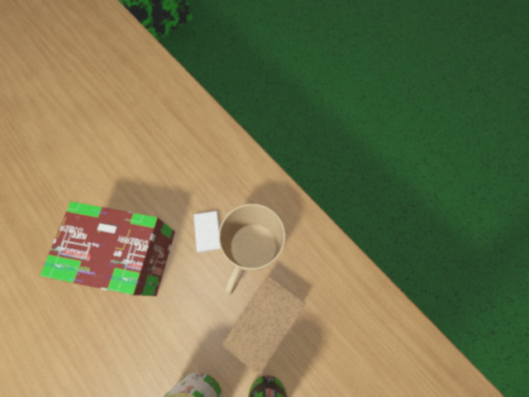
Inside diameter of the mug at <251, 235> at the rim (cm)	9 cm
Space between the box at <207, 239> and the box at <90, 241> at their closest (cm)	3 cm
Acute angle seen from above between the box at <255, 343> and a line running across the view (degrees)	55°
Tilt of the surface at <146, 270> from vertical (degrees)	0°
